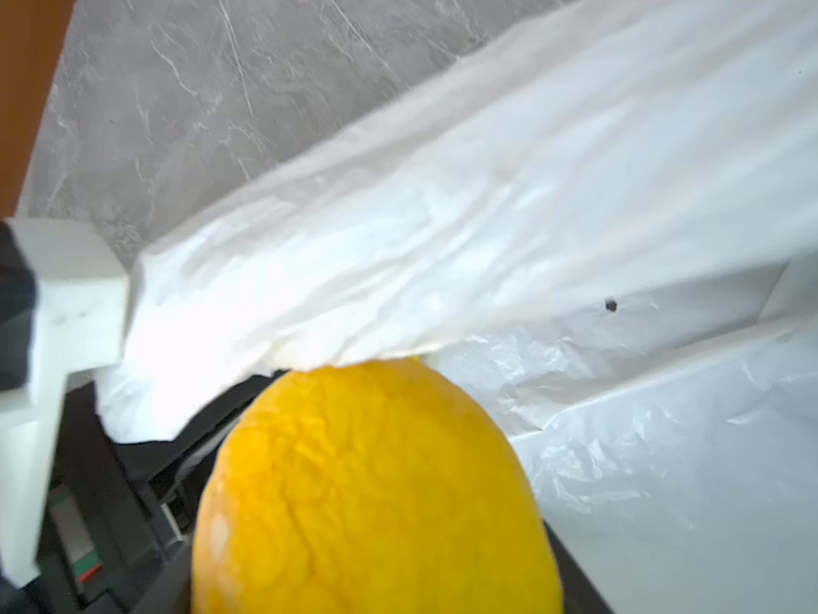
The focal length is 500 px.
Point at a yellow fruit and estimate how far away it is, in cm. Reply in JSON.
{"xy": [378, 590], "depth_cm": 6.3}
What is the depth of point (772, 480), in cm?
23.3
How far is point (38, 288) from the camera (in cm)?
11.6
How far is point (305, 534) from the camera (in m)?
0.067
